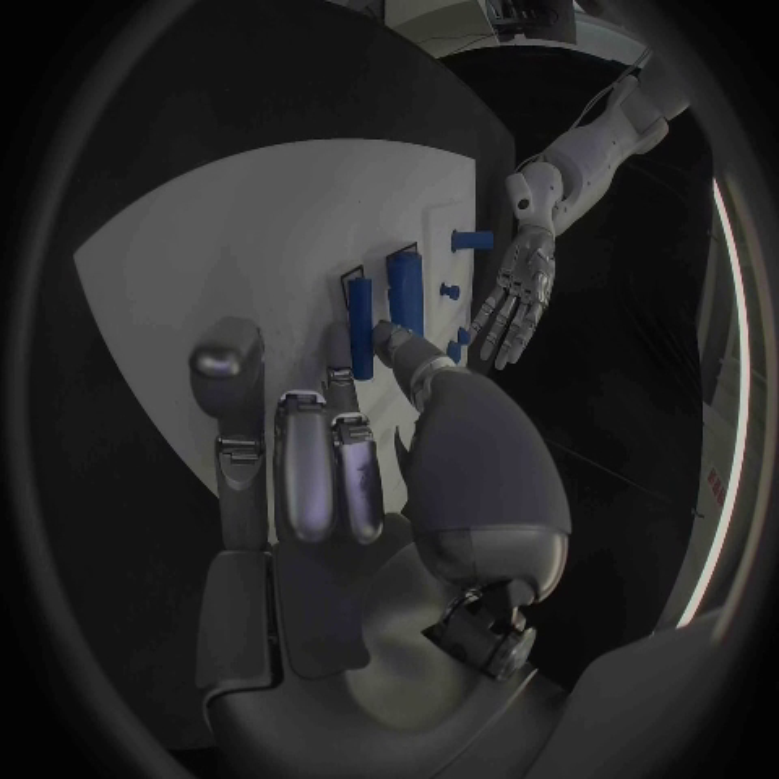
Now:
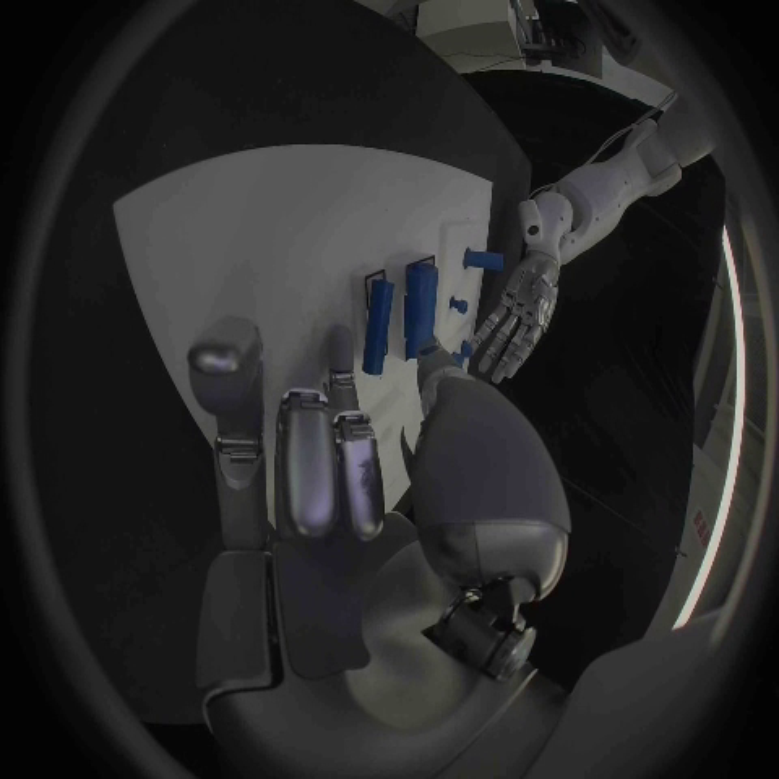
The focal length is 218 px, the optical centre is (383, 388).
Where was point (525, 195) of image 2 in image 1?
[511, 169]
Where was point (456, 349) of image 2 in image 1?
[453, 338]
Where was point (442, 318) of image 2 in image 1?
[433, 308]
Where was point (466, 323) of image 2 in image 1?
[460, 310]
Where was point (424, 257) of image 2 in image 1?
[405, 245]
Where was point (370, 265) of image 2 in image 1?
[349, 262]
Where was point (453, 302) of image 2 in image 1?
[444, 289]
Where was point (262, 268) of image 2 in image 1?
[230, 285]
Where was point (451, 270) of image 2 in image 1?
[438, 255]
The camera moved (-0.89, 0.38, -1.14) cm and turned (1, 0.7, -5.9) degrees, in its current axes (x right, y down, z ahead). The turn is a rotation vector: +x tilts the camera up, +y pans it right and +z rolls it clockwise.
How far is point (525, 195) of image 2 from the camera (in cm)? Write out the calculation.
Same point in image 1: (511, 169)
Lens distortion: too large to triangulate
Depth by eye ≈ 43.7 cm
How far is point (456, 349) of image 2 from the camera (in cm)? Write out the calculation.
Same point in image 1: (453, 338)
Lens distortion: too large to triangulate
Depth by eye ≈ 36.7 cm
